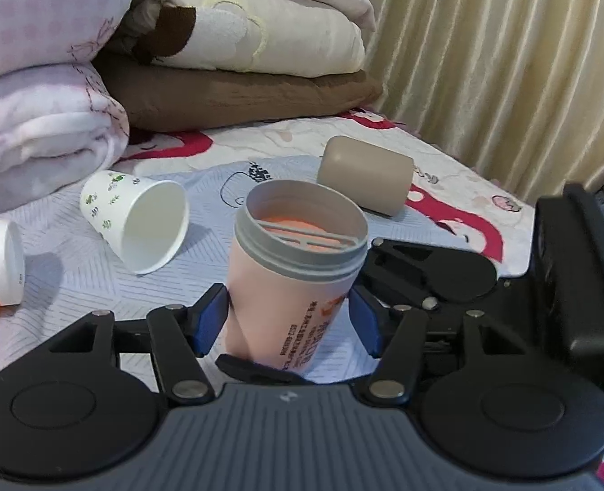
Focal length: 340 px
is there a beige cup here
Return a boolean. True
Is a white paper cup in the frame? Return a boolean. True
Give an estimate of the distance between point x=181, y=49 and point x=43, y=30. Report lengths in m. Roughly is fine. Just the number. 0.23
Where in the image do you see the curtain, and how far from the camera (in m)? x=507, y=48, 0.74m
